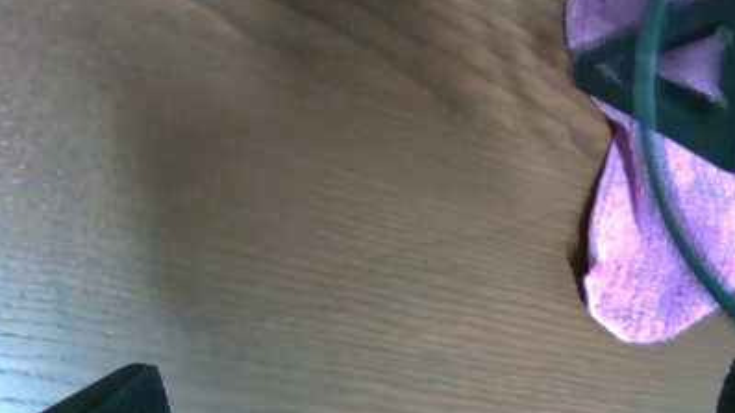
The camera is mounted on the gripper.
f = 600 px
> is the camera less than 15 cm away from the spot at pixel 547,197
no
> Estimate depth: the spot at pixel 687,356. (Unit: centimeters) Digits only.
32.8
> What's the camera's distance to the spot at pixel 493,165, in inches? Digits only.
11.1
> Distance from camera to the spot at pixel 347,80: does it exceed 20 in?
no
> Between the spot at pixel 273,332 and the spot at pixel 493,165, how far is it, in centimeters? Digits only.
12.5
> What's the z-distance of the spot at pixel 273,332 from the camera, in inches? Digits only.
9.4
